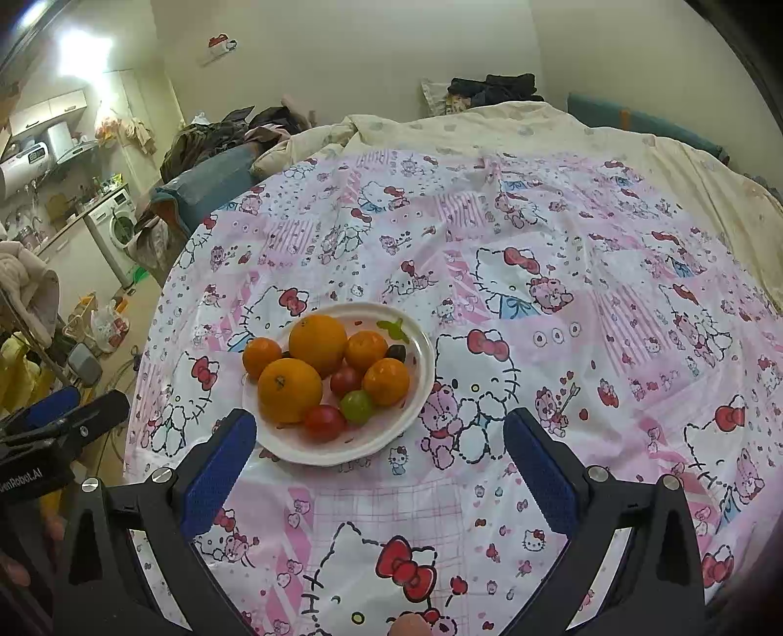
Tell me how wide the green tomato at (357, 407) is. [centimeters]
2.8
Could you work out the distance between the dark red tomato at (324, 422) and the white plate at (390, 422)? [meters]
0.057
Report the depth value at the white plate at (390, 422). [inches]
9.8
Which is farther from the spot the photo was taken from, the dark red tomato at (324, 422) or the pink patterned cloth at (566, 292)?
pink patterned cloth
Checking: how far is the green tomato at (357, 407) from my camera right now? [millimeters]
256
